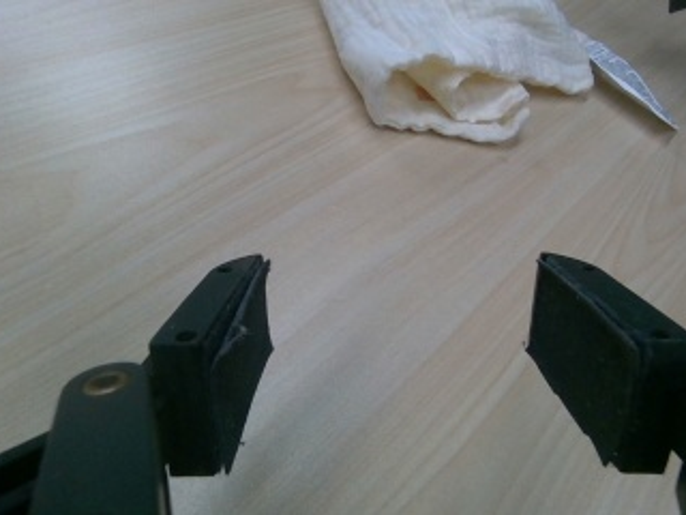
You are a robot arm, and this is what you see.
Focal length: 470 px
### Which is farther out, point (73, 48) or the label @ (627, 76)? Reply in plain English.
My answer is the label @ (627, 76).

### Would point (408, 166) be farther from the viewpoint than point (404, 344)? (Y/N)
Y.

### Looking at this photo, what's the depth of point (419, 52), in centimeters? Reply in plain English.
Close to 23.1 centimeters.

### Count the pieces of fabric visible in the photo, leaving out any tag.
There is one piece of fabric visible.

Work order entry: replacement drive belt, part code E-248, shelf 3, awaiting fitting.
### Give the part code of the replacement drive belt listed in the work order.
E-248

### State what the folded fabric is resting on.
The folded fabric is resting on a surface with a light wood-grain pattern.

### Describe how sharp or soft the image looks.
The image looks somewhat soft and grainy, without crisp fine detail.

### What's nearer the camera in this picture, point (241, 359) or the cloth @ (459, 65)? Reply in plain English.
Should be point (241, 359).

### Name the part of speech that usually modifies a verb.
An adverb

